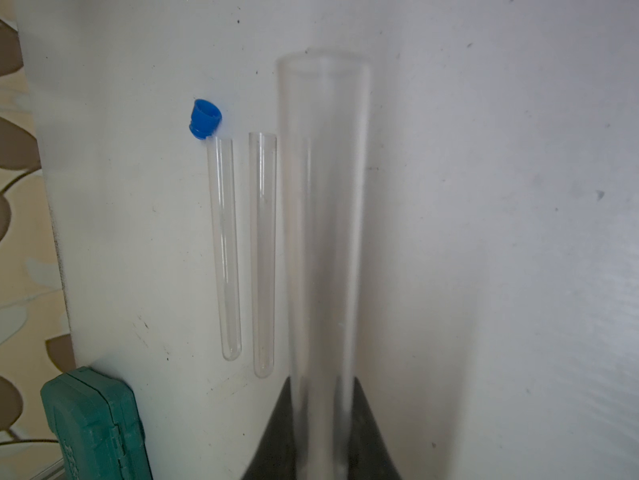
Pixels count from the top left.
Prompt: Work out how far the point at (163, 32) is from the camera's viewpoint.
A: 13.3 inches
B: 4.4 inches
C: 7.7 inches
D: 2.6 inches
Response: C

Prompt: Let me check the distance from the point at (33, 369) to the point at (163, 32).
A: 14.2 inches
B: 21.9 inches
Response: B

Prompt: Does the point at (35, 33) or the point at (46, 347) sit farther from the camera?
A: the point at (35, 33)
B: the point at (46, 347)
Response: B

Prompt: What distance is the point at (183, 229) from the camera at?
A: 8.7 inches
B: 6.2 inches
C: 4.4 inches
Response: A

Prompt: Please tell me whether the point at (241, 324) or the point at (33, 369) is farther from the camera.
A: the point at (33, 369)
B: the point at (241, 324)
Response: A

